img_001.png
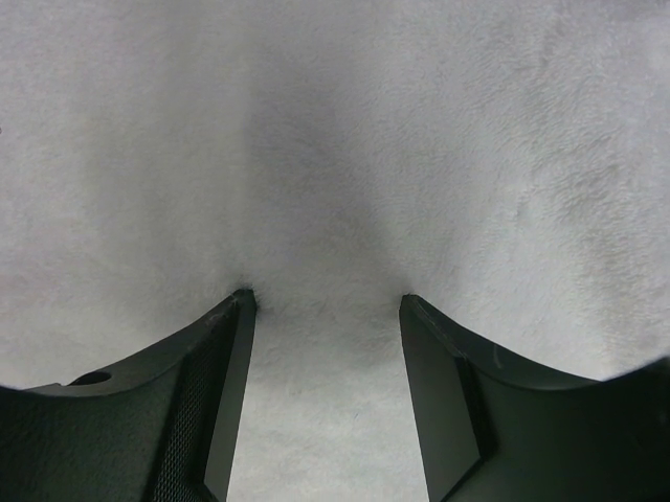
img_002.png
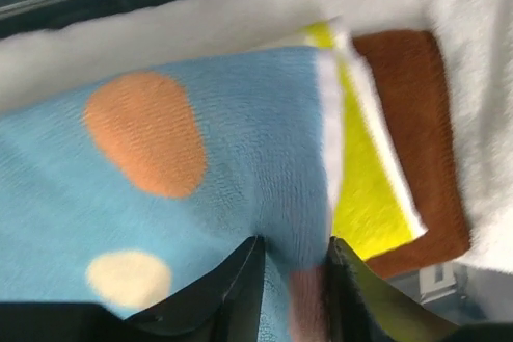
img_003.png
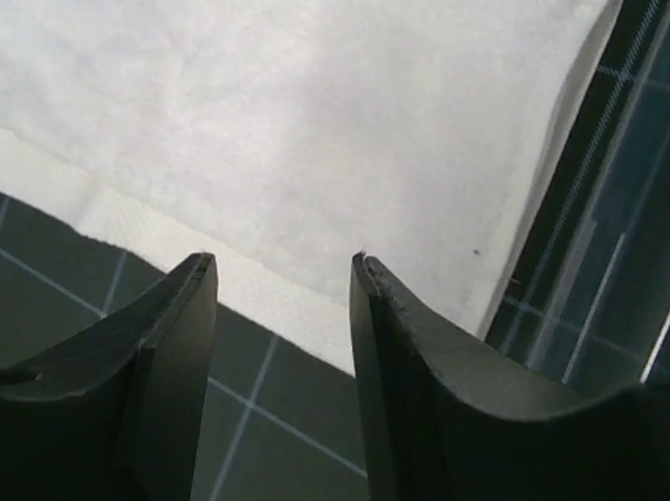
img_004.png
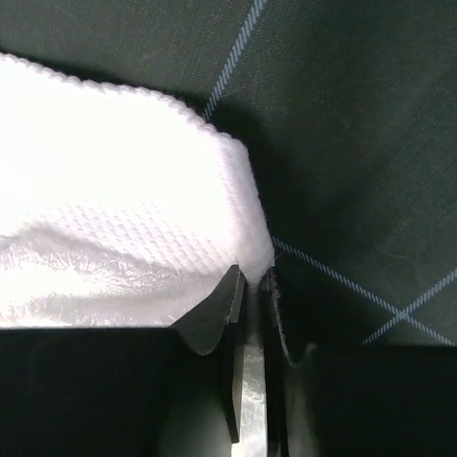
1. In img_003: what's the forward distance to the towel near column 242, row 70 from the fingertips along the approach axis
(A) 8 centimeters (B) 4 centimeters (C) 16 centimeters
C
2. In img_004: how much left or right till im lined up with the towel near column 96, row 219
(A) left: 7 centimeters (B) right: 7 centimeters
A
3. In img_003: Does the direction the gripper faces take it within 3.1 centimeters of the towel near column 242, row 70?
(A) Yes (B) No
B
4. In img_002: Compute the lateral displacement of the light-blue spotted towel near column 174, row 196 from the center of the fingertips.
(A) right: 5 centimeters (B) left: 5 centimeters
B
